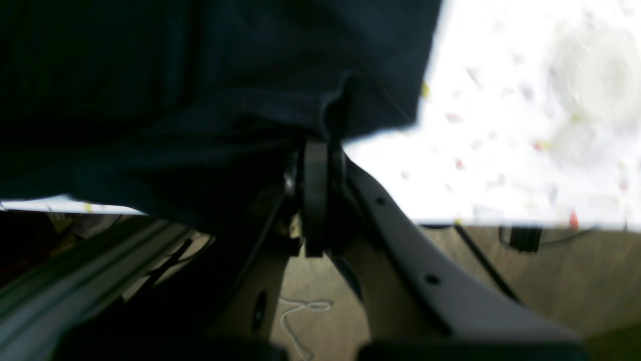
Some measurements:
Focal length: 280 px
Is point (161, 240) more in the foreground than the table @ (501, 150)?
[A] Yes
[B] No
B
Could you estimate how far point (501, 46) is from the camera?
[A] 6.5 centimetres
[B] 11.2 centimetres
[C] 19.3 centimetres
C
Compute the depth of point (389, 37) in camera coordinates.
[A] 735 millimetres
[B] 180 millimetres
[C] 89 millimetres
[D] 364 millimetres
B
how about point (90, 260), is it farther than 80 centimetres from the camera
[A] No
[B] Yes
A
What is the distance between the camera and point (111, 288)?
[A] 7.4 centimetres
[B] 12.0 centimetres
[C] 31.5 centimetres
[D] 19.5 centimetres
C
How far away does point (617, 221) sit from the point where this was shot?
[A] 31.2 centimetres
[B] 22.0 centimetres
B
